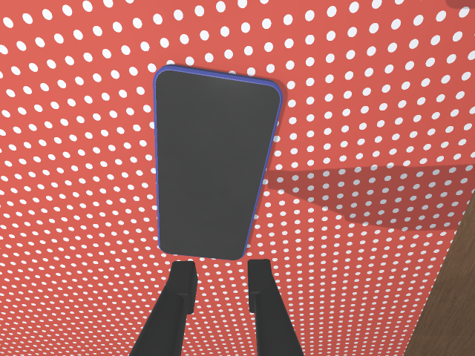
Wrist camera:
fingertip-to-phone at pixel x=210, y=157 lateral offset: 1 cm left.
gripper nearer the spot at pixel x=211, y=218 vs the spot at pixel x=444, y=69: The spot at pixel x=211, y=218.
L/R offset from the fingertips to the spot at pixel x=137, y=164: 6 cm left.
